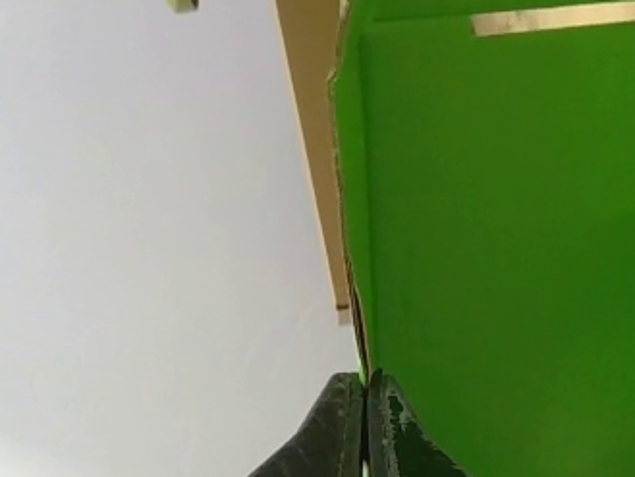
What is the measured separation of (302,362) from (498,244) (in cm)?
60.4

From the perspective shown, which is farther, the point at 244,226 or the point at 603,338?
the point at 244,226

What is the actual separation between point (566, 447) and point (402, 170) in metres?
0.089

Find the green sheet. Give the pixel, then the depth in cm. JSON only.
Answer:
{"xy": [552, 211], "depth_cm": 14.7}

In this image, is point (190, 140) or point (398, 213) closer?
point (398, 213)

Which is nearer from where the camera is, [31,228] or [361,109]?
[361,109]

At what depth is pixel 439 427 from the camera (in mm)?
160

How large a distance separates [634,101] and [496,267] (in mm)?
41

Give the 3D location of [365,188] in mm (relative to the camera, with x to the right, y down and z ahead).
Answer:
(8, -8, 130)

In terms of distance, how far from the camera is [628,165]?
0.486ft

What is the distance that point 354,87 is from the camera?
0.404 ft

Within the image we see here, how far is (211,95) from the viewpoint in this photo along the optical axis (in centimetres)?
78.6

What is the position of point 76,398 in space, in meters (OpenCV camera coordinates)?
(-0.231, 0.155, 0.736)

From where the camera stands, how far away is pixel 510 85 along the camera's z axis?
133 millimetres

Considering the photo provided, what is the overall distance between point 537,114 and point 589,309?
49mm

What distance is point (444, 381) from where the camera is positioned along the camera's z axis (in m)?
0.155

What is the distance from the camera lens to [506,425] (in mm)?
168

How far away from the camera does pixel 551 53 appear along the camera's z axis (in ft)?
0.437
